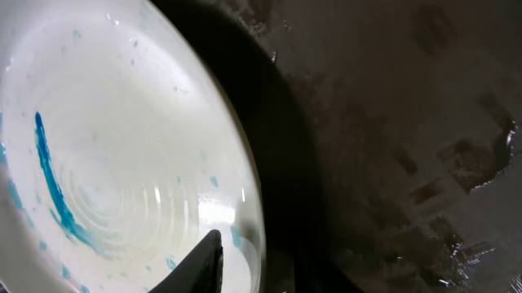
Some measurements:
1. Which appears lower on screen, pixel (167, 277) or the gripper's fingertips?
Pixel (167, 277) is lower in the image.
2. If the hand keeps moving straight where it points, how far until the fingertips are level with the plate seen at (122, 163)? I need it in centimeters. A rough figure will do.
The plate seen at (122, 163) is 3 centimeters ahead.
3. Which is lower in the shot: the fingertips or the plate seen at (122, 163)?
The fingertips are lower in the shot.
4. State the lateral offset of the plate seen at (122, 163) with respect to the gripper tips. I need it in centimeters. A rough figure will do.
Looks like 6 centimeters to the left.
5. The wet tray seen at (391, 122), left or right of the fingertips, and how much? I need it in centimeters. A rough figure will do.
It's 4 centimeters to the right.
